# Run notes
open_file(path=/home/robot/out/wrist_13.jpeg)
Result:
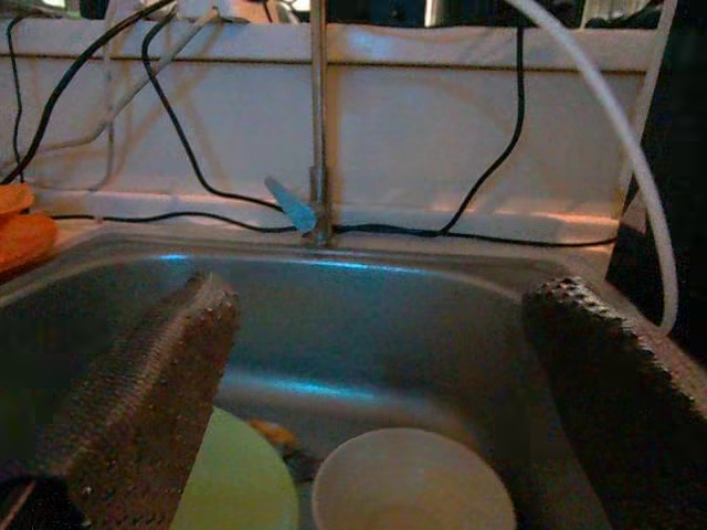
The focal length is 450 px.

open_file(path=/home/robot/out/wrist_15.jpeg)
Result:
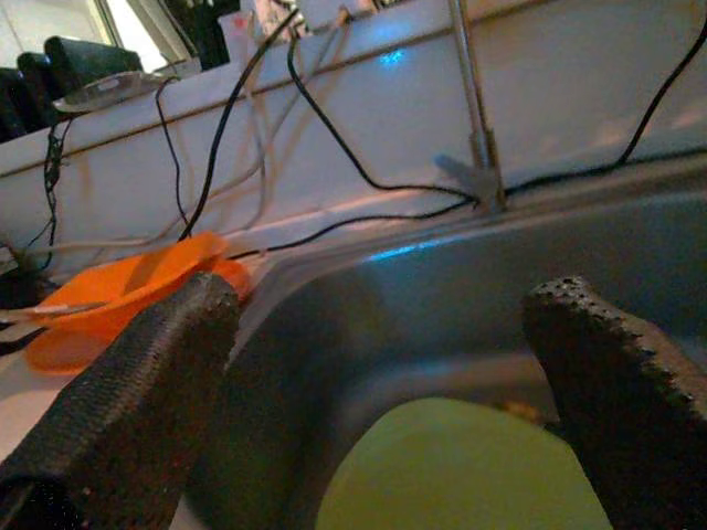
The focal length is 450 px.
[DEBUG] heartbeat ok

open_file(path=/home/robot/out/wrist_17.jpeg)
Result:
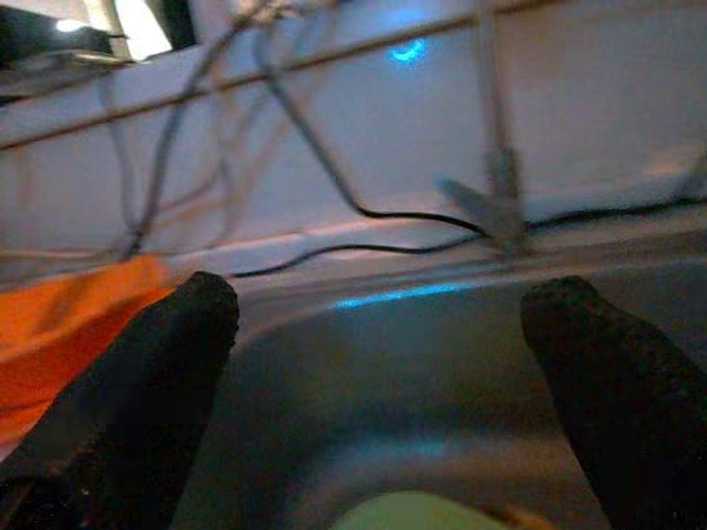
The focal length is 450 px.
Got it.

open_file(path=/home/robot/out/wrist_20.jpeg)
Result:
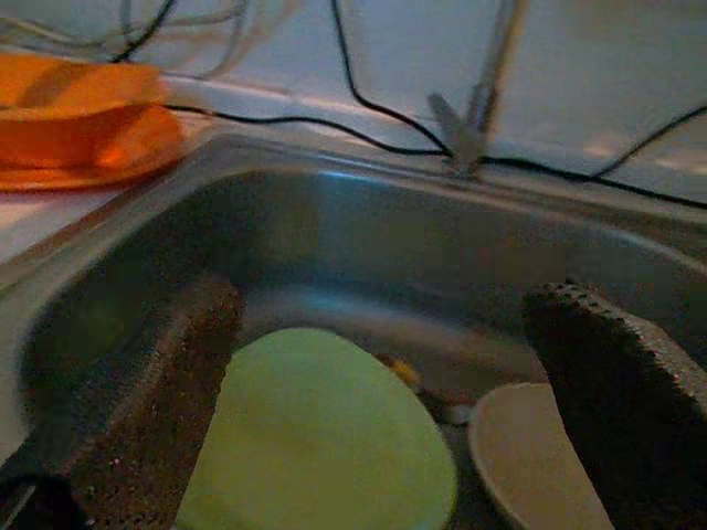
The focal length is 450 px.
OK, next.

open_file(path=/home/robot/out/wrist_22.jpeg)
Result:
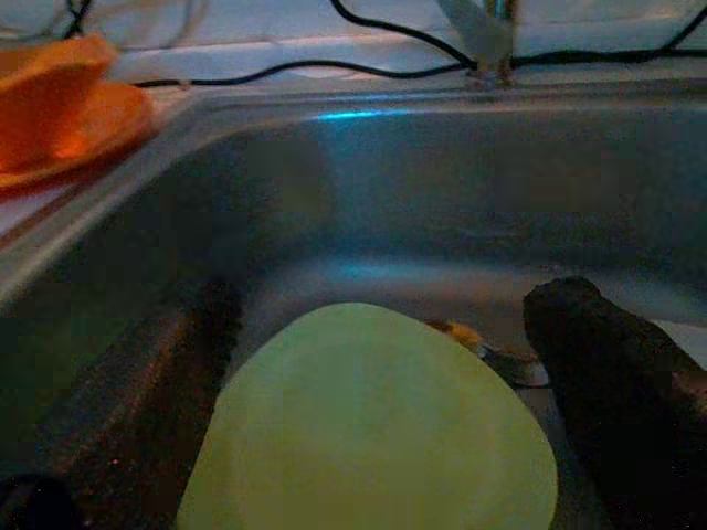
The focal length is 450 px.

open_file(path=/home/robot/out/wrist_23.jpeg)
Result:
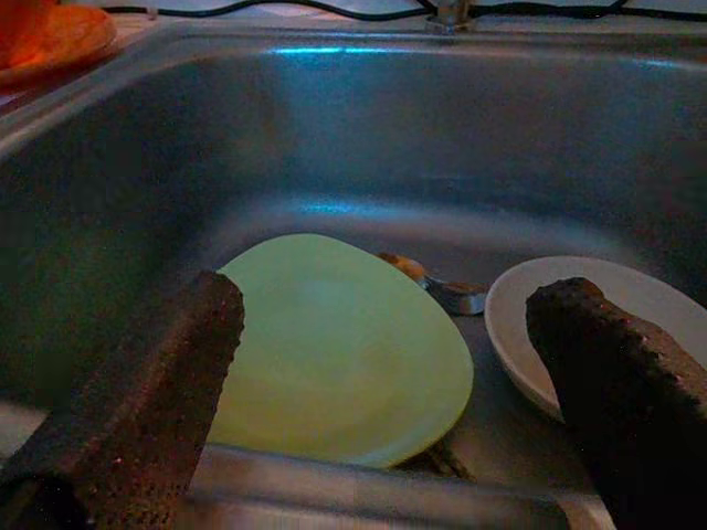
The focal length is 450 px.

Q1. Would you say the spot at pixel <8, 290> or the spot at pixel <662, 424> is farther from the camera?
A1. spot at pixel <8, 290>

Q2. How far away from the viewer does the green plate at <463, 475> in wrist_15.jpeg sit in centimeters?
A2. 37.5

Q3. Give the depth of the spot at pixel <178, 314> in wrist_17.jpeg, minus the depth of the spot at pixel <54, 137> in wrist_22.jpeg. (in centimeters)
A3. -21.9

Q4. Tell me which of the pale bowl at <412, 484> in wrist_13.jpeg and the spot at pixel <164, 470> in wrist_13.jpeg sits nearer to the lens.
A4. spot at pixel <164, 470> in wrist_13.jpeg

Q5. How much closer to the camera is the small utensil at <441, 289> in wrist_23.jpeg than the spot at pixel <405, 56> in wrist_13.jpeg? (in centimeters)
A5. 7.5

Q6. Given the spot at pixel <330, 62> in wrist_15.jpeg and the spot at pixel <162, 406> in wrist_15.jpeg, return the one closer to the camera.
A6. spot at pixel <162, 406> in wrist_15.jpeg

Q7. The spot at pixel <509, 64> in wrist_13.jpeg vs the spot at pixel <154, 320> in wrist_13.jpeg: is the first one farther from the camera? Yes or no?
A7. Yes

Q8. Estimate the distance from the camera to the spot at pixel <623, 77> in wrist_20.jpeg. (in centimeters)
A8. 44.2

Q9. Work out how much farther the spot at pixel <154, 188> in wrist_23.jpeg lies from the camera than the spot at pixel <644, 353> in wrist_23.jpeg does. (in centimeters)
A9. 26.9

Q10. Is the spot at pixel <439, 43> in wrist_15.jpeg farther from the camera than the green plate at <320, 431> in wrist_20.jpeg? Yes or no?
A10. Yes

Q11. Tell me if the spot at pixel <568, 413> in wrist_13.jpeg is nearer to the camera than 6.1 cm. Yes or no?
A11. No

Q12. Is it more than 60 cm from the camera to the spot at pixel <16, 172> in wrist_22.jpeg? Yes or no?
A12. No

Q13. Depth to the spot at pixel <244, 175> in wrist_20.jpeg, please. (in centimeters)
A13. 41.8

